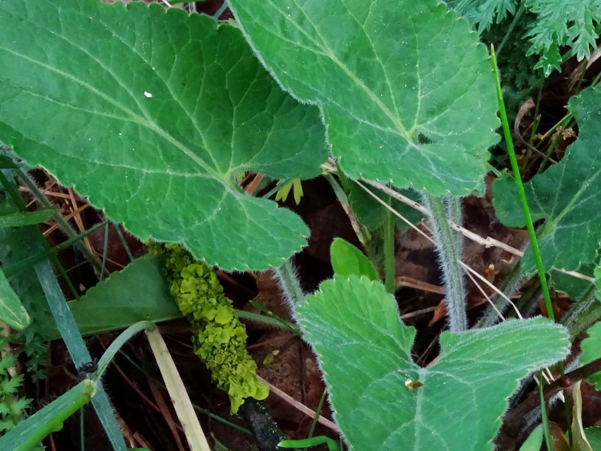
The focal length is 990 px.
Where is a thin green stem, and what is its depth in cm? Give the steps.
Position in the image: (521, 190)
Endpoints: (489, 50), (553, 318)
Apparent span = √((553 - 489)² + (318 - 50)²) = 276 px
Actual span ≈ 4.1 cm
Depth = focal length × actual span / apparent span = 990 × 4.1 / 276 = 14.7 cm
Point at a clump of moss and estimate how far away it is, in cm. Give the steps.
Position in the image: (211, 323)
Endpoints: (169, 243), (254, 399)
Apparent span = √((254 - 169)² + (399 - 243)²) = 178 px
Actual span ≈ 3.1 cm
Depth = focal length × actual span / apparent span = 990 × 3.1 / 178 = 17.2 cm
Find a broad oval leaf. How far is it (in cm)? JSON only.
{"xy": [131, 111], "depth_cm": 15.4}
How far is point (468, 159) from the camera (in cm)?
15.7
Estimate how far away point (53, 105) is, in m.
0.15
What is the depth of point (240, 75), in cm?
16.1
